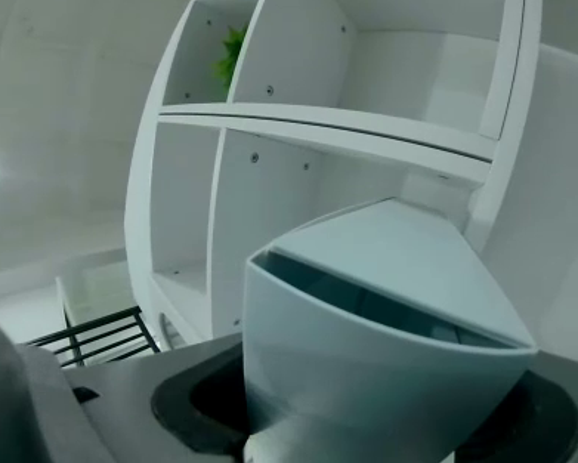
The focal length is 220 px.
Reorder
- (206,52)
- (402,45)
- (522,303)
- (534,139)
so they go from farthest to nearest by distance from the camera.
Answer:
1. (206,52)
2. (402,45)
3. (522,303)
4. (534,139)

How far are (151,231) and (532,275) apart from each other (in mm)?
826

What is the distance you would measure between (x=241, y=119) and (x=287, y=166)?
0.149m

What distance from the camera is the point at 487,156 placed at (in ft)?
0.343

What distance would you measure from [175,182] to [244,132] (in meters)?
0.342

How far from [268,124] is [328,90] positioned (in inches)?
9.53

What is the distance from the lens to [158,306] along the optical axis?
1.899 ft

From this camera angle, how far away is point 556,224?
0.182 meters

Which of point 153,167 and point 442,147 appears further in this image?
point 153,167

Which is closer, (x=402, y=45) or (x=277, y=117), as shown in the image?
(x=277, y=117)

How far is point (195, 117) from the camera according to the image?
350 mm

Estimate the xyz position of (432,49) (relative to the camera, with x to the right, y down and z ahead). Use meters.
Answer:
(0.235, -0.338, 0.276)

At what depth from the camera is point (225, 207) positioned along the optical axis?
0.348 meters

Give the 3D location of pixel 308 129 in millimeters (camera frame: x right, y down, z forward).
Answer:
(15, -98, 204)

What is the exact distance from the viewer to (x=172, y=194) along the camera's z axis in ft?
1.902

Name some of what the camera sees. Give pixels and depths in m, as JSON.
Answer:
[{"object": "shelf", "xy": [325, 119], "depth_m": 0.189}]

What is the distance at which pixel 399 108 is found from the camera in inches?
13.44

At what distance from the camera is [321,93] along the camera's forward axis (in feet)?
1.264
